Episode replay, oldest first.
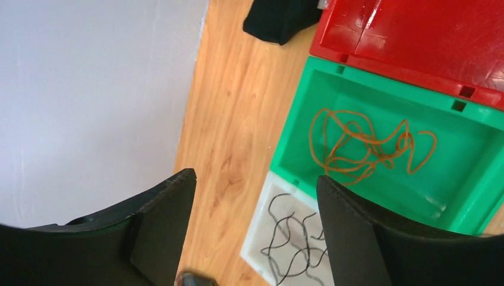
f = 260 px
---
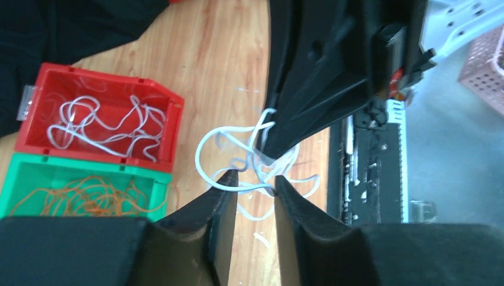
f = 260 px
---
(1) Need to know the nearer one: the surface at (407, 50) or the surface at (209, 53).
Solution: The surface at (407, 50)
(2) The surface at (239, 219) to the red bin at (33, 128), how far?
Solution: Approx. 305 mm
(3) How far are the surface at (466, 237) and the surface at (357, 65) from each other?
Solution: Approx. 124 mm
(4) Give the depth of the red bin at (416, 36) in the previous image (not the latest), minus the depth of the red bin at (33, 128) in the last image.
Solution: -71 mm
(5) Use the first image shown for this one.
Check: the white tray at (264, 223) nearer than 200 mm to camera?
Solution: Nope
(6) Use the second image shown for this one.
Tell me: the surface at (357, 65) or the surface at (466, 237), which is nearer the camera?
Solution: The surface at (466, 237)
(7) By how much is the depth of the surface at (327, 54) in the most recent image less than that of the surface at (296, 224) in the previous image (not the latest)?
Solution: 211 mm
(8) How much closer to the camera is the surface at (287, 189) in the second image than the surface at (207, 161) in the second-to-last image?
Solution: 344 mm
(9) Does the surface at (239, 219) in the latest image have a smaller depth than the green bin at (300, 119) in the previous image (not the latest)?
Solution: Nope
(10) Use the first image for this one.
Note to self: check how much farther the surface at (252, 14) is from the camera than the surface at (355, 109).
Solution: Approx. 67 mm
